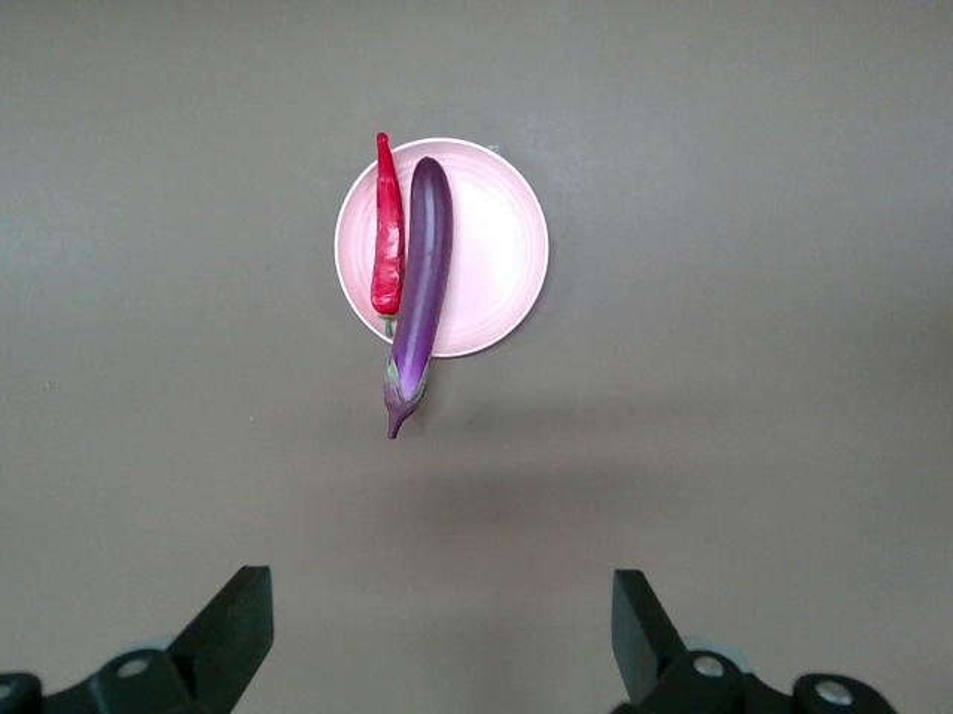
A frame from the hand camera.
Is the separation between the plate at (x=493, y=240) and the tool tip below 32 cm? Reply YES or NO.
NO
